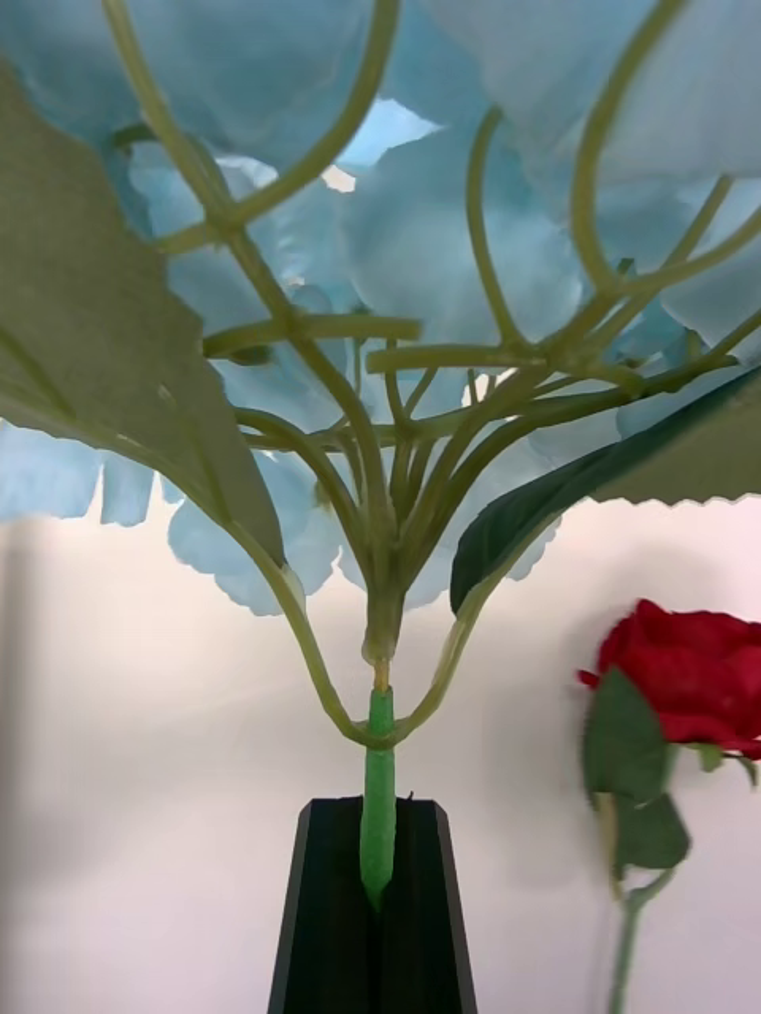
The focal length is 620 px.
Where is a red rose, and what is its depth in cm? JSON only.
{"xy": [696, 677], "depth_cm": 27.8}
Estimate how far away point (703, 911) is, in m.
0.314
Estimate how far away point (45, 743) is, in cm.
28.3
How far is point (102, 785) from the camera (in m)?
0.284
